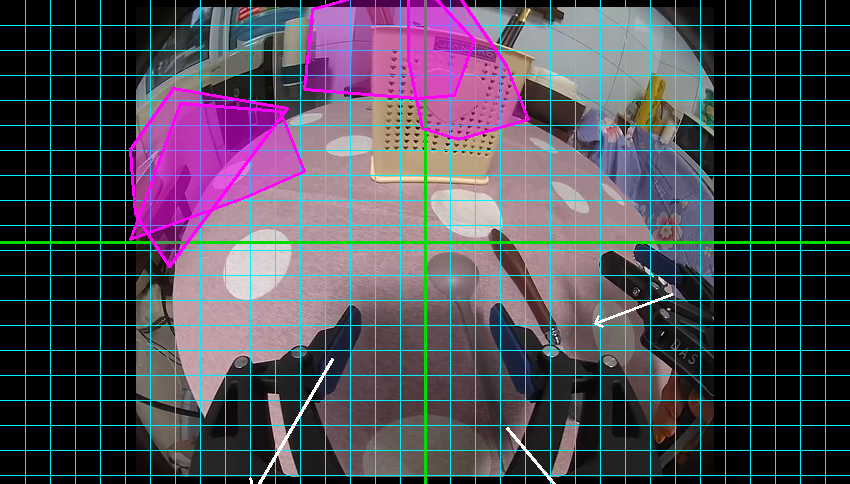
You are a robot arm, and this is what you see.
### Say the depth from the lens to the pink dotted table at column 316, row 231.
roughly 17 cm

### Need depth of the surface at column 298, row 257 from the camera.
roughly 15 cm

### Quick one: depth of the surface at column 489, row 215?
roughly 20 cm

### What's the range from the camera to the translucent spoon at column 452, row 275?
roughly 15 cm

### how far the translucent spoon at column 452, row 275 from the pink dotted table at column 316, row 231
roughly 11 cm

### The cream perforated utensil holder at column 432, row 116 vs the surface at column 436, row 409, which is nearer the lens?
the surface at column 436, row 409

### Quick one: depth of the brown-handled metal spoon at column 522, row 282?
roughly 15 cm

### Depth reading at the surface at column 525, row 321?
roughly 14 cm

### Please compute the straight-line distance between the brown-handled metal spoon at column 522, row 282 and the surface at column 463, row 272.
roughly 5 cm

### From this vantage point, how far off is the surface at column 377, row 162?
roughly 20 cm

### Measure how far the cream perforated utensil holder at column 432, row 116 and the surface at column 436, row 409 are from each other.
roughly 21 cm

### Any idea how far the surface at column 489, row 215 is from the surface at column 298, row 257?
roughly 17 cm

